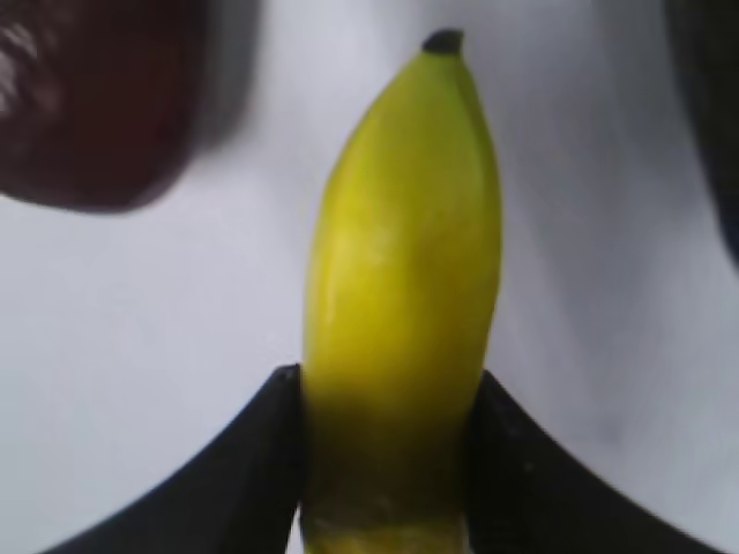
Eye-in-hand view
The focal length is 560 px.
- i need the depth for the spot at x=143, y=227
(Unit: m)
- Estimated at 0.235 m.
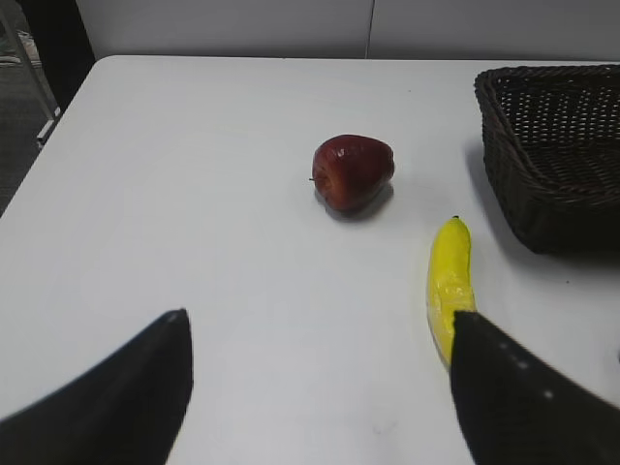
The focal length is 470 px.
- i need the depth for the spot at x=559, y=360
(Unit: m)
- Estimated at 0.382 m.
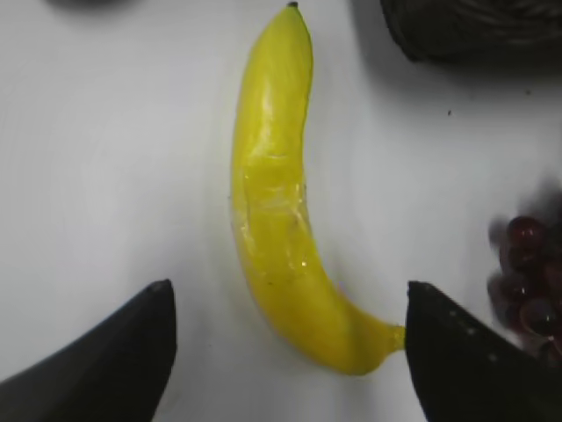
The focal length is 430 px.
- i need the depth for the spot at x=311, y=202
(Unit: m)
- Estimated at 0.233 m.
